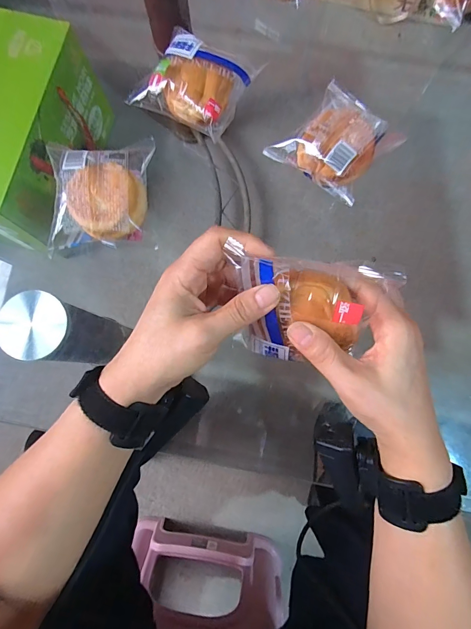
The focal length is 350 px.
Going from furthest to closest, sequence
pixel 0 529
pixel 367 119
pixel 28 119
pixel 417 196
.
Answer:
pixel 417 196 → pixel 28 119 → pixel 367 119 → pixel 0 529

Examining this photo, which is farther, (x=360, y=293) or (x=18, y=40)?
(x=18, y=40)

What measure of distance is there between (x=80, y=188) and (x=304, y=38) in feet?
3.280

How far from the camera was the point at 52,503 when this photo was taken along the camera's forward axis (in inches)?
9.39

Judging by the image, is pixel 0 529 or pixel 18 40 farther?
pixel 18 40

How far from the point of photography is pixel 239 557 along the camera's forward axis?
65.2cm

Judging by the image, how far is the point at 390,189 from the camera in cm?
84.8

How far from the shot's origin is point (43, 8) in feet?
3.604

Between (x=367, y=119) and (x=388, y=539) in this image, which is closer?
(x=388, y=539)

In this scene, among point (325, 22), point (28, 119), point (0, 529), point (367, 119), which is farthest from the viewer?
point (325, 22)

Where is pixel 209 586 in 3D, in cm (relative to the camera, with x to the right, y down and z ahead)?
(-5.3, 56.5, 71.8)

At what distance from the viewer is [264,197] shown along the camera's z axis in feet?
2.820

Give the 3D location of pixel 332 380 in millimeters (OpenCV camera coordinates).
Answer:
(65, 44, 232)

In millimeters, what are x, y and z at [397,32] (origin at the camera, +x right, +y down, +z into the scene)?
(453, -787, 966)

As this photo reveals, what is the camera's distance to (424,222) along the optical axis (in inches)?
32.60

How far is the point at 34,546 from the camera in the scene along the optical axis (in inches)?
9.34

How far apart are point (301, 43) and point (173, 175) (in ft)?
1.843

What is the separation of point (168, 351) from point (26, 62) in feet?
2.465

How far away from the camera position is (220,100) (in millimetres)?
378

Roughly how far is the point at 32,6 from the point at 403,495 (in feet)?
5.121

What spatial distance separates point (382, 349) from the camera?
234 mm

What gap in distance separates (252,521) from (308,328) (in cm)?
67.5

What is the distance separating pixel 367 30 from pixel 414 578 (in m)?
1.259
